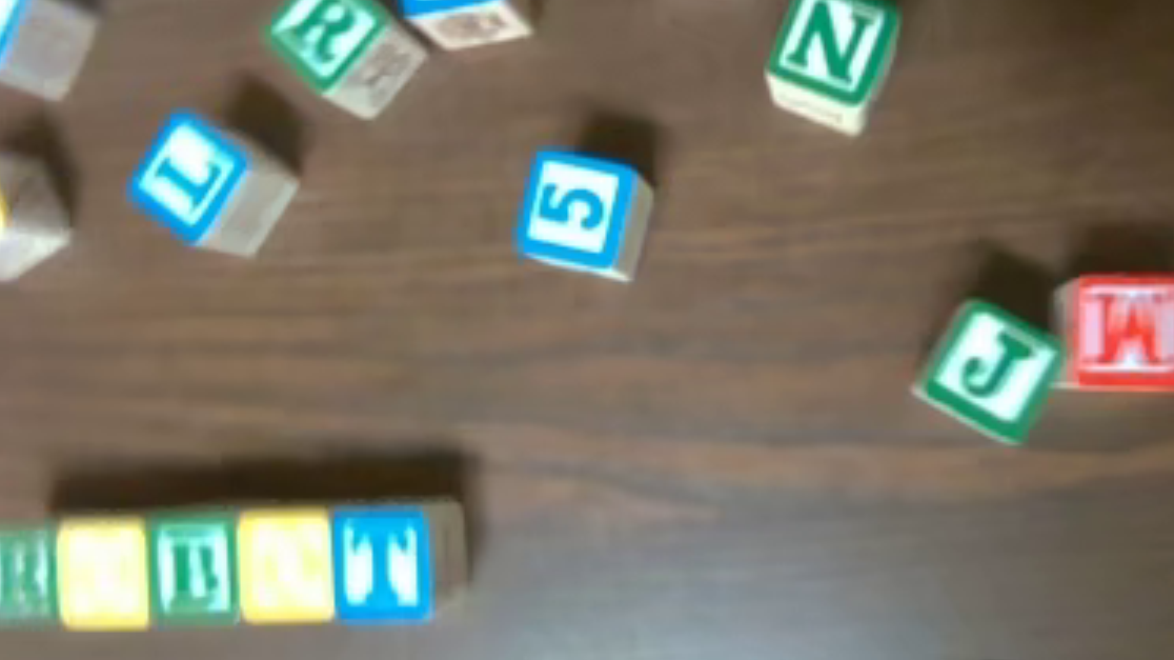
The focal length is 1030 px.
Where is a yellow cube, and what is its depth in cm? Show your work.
Location: (279, 535)
Edge pixels: (282, 508), (288, 622)
Span in pixels = √((288 − 282)² + (622 − 508)²) = 114 px
Actual span ≈ 3.4 cm
Distance = focal length × actual span / span in pixels = 1030 × 3.4 / 114 = 30.7 cm
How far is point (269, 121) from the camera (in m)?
0.337
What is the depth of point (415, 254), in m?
0.331
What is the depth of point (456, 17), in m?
0.303
